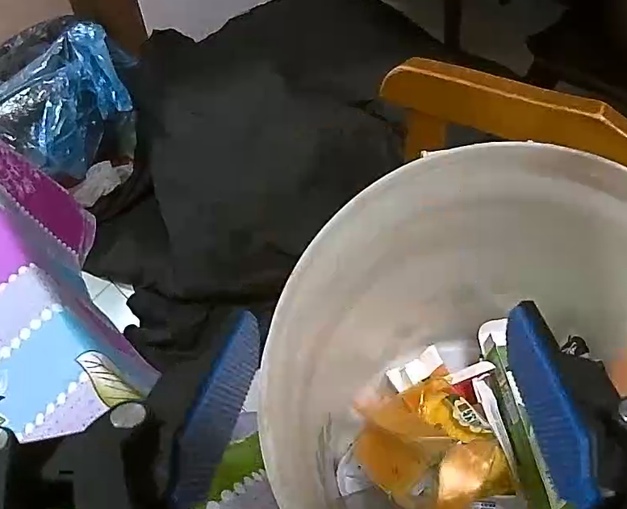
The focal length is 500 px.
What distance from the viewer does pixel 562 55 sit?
87.8 cm

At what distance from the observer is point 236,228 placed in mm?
773

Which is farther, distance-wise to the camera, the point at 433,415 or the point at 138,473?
the point at 433,415

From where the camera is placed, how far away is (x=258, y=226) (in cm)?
76.4

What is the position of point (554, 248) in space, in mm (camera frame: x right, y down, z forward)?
(155, -1, 293)

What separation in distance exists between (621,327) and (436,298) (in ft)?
0.45

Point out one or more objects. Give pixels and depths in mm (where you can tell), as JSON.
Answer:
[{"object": "green carton", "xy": [529, 439]}, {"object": "black cloth", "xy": [267, 116], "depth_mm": 819}, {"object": "yellow wrapper", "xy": [428, 439], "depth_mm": 309}, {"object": "white bucket", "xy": [380, 245], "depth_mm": 267}]

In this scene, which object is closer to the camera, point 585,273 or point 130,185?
point 585,273

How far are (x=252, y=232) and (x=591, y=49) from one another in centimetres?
80.4

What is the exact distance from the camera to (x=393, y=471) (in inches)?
12.29

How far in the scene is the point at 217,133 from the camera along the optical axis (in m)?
0.82

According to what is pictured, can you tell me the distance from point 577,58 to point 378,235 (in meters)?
0.89

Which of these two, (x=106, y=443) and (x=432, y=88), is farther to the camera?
(x=432, y=88)

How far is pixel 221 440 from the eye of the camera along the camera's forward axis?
96mm

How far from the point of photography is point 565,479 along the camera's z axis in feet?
0.23

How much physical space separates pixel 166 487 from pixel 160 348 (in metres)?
0.76

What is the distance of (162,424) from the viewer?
81mm

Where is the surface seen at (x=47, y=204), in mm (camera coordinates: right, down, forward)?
(-322, -50, 530)
